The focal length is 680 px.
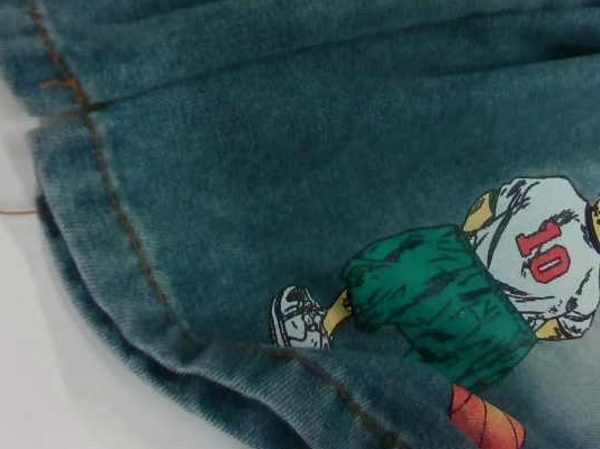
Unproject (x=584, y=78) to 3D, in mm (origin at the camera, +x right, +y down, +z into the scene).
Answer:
(105, -54, 254)

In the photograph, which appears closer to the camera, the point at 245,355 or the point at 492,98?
the point at 245,355

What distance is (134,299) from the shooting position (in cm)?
17.6

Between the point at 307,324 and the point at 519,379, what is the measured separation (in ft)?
0.265

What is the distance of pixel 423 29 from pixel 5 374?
0.162 m

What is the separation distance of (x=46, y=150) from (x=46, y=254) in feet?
0.085

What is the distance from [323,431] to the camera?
17.3 cm

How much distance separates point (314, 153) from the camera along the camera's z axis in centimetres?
20.4

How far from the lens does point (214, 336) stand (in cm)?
18.6

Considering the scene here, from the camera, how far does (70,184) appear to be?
170mm

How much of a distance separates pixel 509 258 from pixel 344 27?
9.9 cm

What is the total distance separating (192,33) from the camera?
0.185 m

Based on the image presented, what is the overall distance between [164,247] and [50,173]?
0.034 meters

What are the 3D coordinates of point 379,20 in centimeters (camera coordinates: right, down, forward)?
(2.5, -6.4, 21.3)

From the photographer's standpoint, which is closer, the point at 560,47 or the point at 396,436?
the point at 396,436

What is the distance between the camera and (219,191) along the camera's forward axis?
19.2 cm

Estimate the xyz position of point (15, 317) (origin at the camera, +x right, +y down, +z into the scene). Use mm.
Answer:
(-69, 22, 167)

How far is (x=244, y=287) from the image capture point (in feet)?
0.631

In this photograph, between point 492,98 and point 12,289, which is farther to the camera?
point 492,98

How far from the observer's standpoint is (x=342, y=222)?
0.211 m
